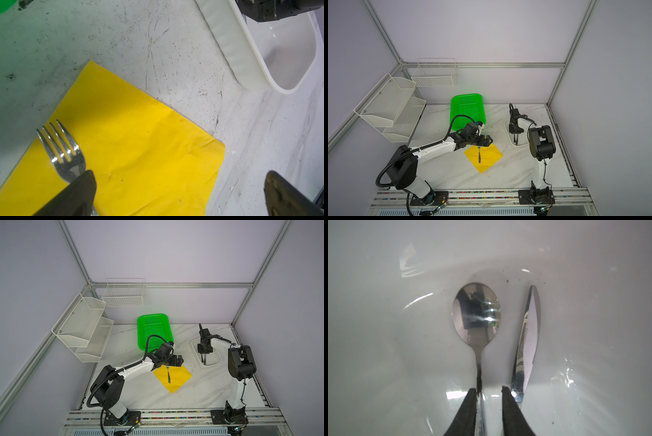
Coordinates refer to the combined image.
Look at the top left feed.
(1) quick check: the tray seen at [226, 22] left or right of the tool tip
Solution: right
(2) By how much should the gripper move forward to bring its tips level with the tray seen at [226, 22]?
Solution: 167 millimetres
